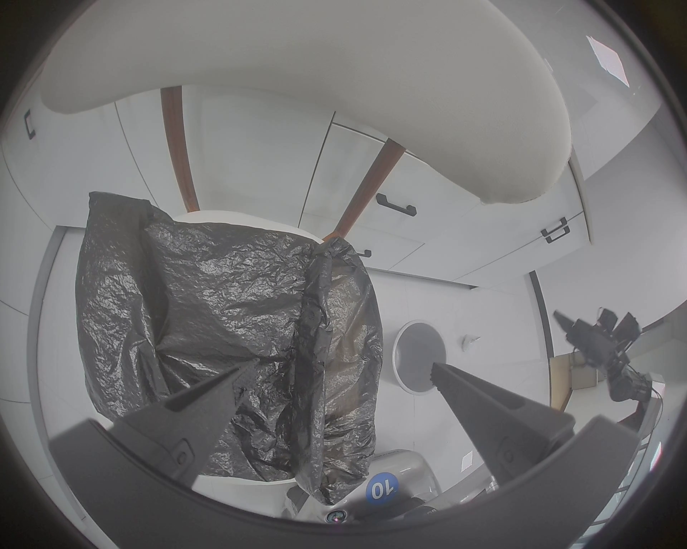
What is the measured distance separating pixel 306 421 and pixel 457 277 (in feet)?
2.88

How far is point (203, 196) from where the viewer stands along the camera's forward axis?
32.9 centimetres

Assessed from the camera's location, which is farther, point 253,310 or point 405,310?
point 405,310

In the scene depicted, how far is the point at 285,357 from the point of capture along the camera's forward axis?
19.4 centimetres

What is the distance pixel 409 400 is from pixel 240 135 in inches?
37.94

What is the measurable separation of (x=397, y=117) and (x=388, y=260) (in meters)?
0.53

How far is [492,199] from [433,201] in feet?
0.86

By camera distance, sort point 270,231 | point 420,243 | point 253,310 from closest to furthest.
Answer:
point 253,310 < point 270,231 < point 420,243

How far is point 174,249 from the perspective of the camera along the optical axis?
16.7 centimetres

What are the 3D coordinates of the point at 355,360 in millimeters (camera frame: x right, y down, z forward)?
(16, 108, 222)

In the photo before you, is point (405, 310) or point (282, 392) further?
point (405, 310)

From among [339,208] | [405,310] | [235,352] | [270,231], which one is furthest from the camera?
[405,310]

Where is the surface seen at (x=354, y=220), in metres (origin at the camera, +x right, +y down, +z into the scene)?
(0.022, -0.097, 0.324)

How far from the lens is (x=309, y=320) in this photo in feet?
0.69

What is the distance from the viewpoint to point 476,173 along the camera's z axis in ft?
0.42

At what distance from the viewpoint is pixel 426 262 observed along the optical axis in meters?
0.66

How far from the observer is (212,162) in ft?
0.86

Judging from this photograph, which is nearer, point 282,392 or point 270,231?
point 282,392

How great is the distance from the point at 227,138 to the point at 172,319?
278 mm

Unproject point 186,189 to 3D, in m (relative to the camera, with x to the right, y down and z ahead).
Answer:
(-0.264, -0.145, 0.240)

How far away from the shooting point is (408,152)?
27.1cm

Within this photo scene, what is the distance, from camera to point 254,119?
20.6cm

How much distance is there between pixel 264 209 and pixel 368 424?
0.44m
